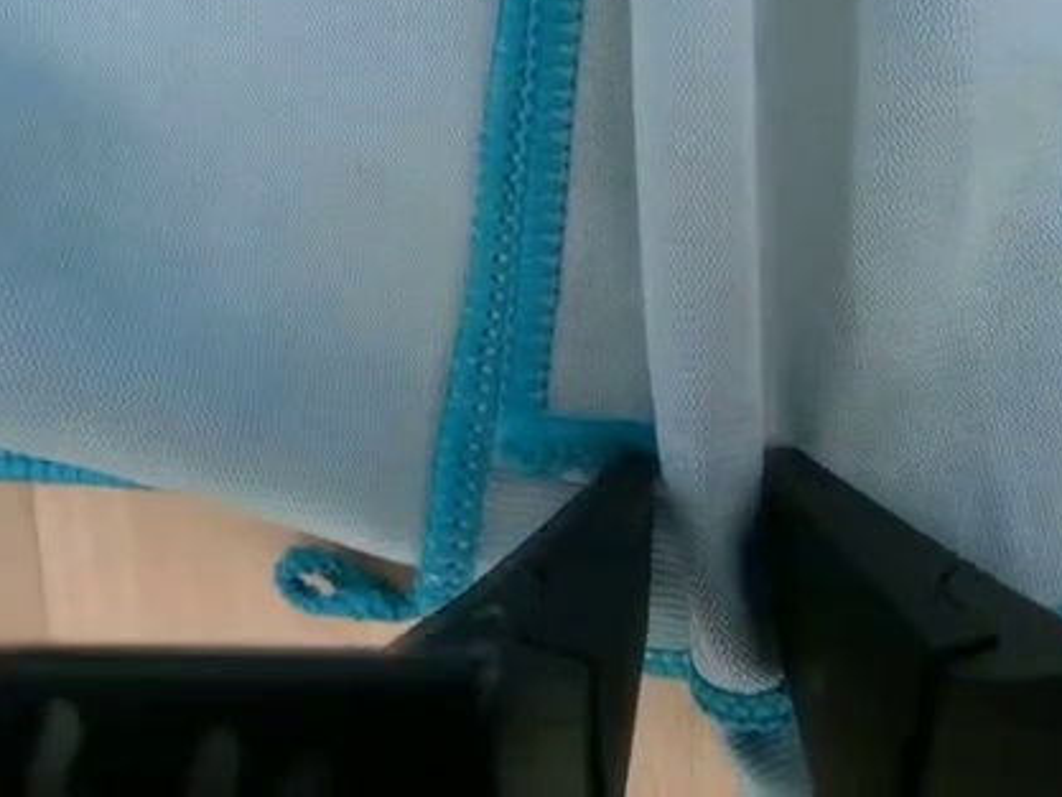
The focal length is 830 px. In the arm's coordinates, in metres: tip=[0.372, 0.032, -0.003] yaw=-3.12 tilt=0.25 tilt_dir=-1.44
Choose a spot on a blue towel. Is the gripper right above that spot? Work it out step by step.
Blue towel: pixel (699, 401)
Spot straight below the gripper: (712, 492)
Offset right in the picture ~ -0.003 m
Offset up in the picture ~ 0.014 m
Picture right, in the arm's axes = (cos(yaw), sin(yaw)) = (cos(-3.12), sin(-3.12)) = (-1.000, -0.022)
Picture up, in the arm's axes = (-sin(yaw), cos(yaw)) = (0.022, -1.000)
Move = offset right * picture right + offset up * picture up = -0.003 * (-1.000, -0.022) + 0.014 * (0.022, -1.000) = (0.003, -0.014) m
Target = tip + move = (0.372, 0.032) + (0.003, -0.014) = (0.375, 0.018) m
Length of the move = sqrt(0.003**2 + (-0.014)**2) = 0.014 m
Lined up (within 0.02 m)? 0.014 < 0.02, so yes
